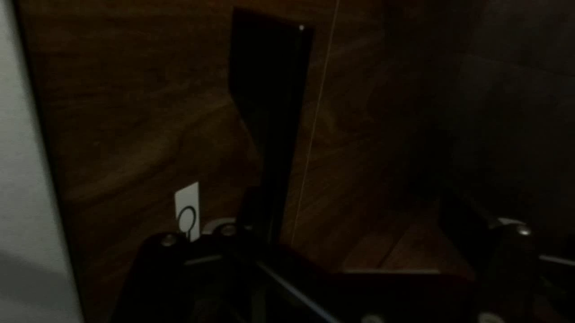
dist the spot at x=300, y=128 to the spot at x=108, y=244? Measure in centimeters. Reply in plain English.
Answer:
Straight line: 12.9 cm.
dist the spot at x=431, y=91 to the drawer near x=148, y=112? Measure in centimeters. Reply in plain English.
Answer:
Straight line: 51.3 cm.
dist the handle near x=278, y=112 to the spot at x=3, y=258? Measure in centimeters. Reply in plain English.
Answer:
Straight line: 9.9 cm.
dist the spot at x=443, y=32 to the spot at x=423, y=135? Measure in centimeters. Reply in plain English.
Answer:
Straight line: 23.5 cm.
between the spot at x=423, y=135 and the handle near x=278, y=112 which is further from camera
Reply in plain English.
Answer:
The farther one is the spot at x=423, y=135.
